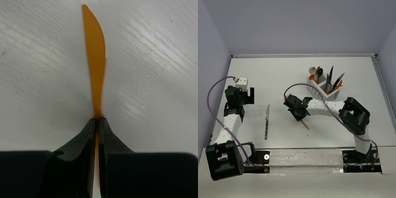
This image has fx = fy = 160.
**I need the distance between the fingertips and the orange knife located at (93, 62). I need it in centimeters.**
I estimate 5.5 cm.

